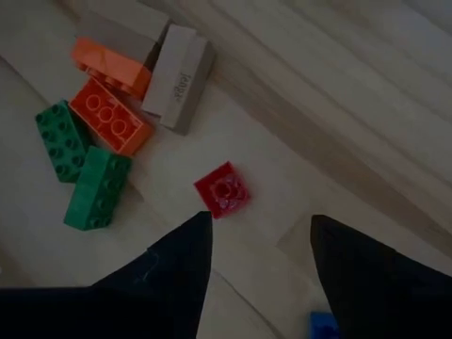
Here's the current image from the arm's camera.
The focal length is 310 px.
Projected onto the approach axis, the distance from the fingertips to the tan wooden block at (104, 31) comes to 19.2 cm.
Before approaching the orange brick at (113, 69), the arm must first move 10.7 cm left and 4.7 cm up.
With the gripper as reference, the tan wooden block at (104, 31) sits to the left.
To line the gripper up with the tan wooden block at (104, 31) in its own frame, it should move 12.5 cm left and 7.6 cm up.
